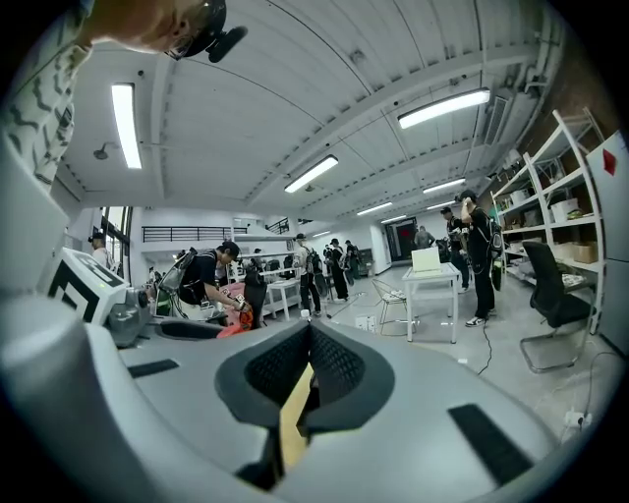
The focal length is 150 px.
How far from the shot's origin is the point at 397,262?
4.80m

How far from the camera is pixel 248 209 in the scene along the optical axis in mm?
3531

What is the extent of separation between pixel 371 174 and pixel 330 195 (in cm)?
127.2

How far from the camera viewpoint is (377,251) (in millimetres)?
4614

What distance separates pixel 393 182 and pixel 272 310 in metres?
4.37

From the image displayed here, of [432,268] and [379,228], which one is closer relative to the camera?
[432,268]

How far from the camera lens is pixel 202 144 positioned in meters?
1.52

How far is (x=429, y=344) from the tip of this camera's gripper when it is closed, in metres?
2.00

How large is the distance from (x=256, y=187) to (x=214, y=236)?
3083mm

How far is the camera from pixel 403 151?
7.532 feet

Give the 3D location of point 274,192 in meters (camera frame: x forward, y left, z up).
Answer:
(3.324, 0.917, 1.353)

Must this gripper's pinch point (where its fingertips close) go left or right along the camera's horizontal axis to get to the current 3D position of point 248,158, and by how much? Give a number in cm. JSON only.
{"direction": "left", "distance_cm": 104.7}

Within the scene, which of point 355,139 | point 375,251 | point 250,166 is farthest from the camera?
point 375,251

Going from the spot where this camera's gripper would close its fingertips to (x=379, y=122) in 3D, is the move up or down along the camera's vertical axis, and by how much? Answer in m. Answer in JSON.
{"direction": "up", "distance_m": 1.861}

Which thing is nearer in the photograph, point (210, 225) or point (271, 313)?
point (271, 313)

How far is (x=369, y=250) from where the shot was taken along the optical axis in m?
4.57

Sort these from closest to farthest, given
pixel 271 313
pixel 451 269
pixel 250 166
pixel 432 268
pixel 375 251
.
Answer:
1. pixel 451 269
2. pixel 432 268
3. pixel 250 166
4. pixel 271 313
5. pixel 375 251

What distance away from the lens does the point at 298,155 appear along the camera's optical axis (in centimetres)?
205.5

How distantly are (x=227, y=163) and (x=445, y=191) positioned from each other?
580.1 cm

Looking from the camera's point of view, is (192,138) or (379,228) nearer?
(192,138)

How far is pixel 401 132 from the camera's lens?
1.79 m

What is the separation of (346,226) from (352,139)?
3.06 metres

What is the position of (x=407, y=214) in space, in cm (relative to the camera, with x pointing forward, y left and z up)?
(445.1, -316.2, 116.4)

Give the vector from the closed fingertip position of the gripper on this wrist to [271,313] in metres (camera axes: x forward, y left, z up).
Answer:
(2.992, 0.925, -1.396)

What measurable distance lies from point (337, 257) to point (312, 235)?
1.71 metres

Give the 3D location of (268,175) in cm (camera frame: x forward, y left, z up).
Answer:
(265.6, 87.0, 144.0)

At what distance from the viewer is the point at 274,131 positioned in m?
1.65
